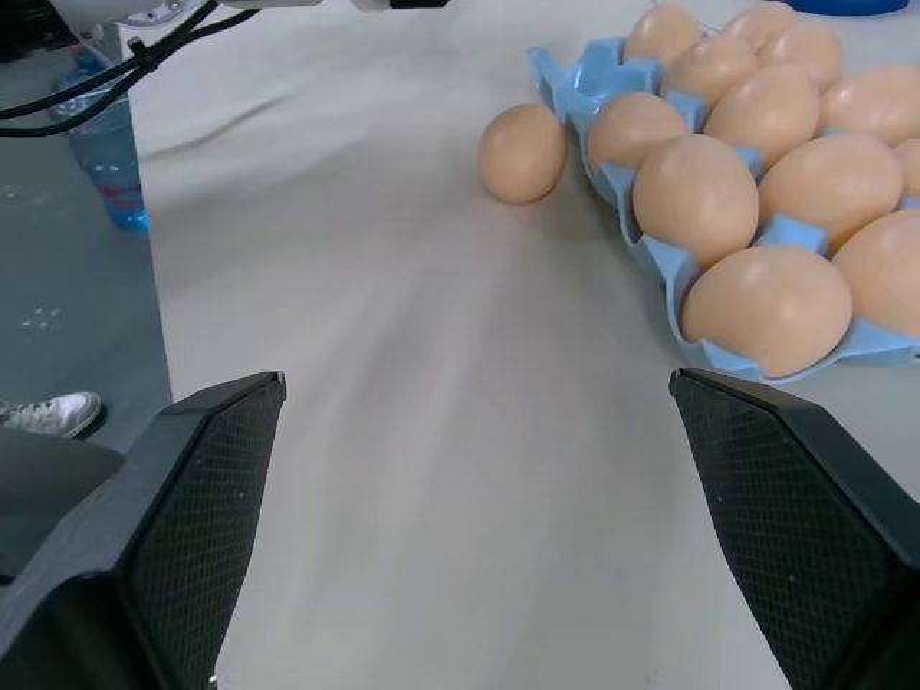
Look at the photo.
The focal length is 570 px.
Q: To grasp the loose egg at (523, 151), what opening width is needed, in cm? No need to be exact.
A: Around 4 cm across.
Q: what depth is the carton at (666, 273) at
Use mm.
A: Approximately 193 mm.
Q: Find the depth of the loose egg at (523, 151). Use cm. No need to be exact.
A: Estimated at 25 cm.
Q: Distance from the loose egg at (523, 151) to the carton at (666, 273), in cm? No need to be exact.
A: Roughly 9 cm.
